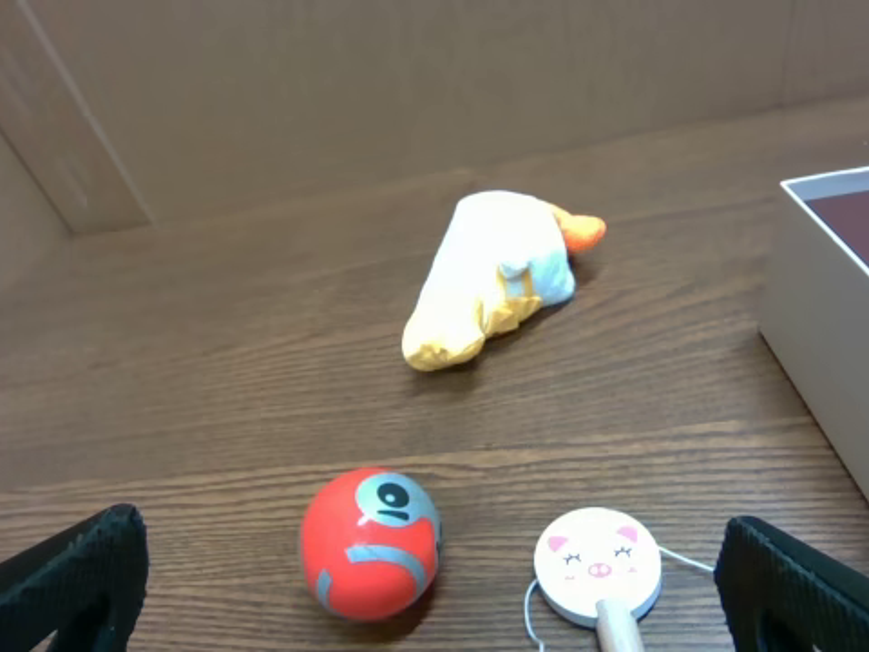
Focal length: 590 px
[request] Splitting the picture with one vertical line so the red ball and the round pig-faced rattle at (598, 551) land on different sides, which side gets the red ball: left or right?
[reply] Left.
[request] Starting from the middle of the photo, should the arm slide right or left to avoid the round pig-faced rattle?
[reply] Left.
